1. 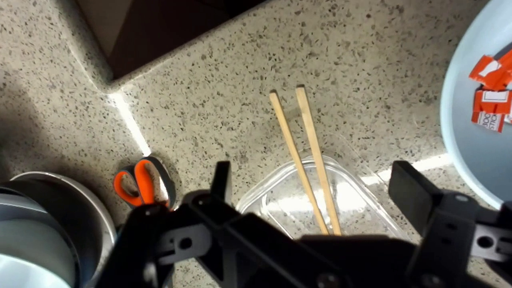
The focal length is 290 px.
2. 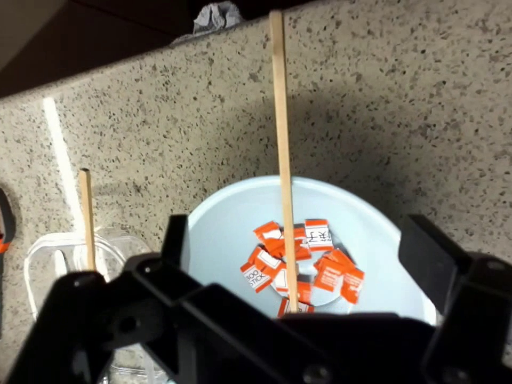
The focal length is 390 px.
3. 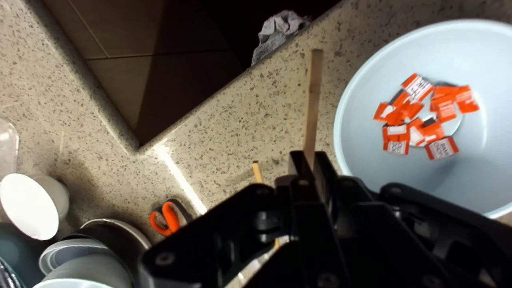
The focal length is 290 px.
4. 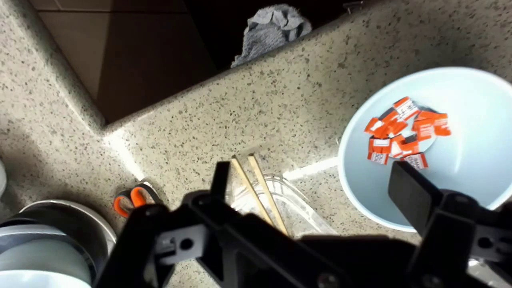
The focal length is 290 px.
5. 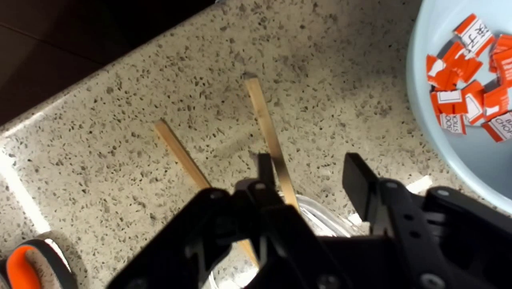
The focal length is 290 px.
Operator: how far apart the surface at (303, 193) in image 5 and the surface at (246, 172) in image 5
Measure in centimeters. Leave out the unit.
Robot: 4.9
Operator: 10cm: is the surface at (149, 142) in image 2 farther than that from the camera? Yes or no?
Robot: yes
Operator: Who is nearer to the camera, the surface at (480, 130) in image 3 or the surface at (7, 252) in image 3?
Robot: surface at (480, 130) in image 3
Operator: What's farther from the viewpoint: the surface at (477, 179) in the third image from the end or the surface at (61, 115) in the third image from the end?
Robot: surface at (61, 115) in the third image from the end
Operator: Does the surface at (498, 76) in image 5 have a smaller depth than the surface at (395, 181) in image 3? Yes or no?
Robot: yes
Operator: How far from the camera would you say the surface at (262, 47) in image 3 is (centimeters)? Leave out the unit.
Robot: 44.6
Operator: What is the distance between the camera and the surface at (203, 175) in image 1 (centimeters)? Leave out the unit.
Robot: 33.7
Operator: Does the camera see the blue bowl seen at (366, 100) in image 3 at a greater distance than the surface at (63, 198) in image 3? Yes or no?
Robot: no
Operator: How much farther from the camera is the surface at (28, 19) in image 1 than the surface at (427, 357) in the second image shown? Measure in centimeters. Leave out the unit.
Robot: 25.1
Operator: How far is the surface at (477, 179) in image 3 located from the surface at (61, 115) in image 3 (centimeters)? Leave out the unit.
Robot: 58.8
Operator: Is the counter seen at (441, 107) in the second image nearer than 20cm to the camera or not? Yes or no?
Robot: no
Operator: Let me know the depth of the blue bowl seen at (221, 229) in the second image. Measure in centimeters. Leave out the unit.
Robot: 30.1
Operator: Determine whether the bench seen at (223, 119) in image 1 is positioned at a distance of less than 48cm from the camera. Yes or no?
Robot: yes
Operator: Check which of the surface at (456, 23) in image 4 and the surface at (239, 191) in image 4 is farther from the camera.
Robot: surface at (239, 191) in image 4
